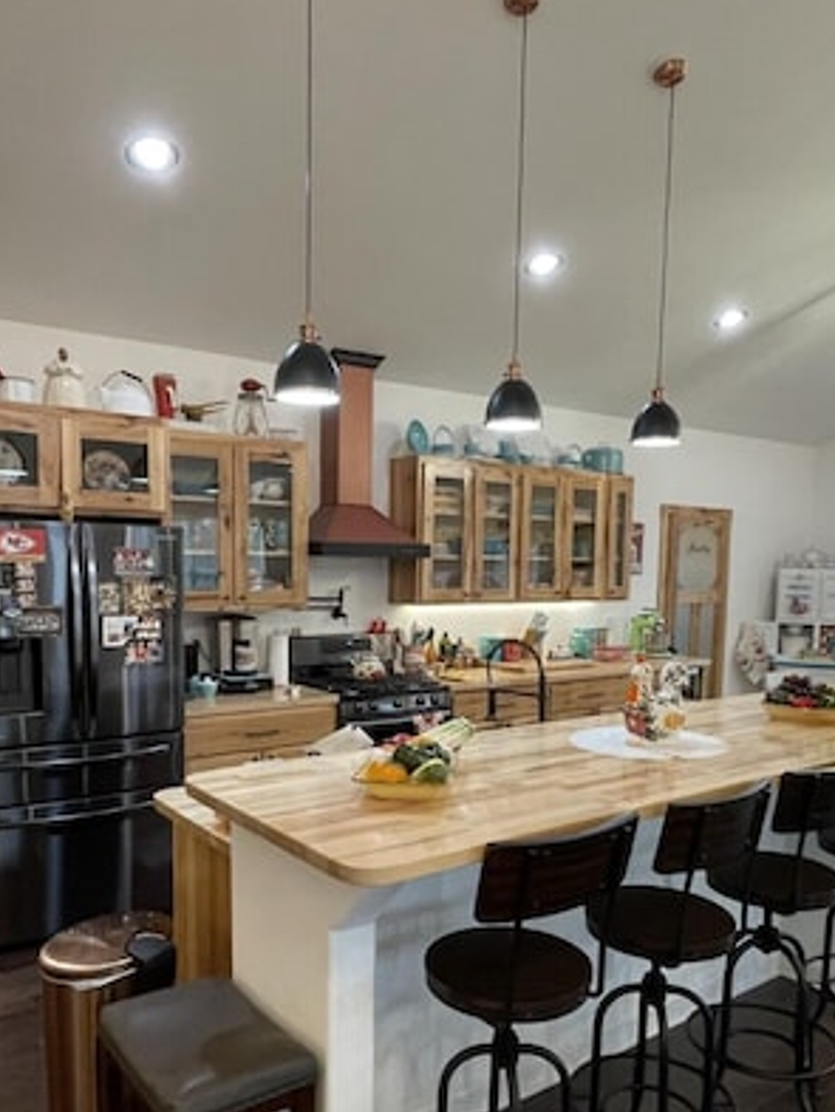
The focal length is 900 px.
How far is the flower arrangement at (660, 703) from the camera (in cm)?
297.1
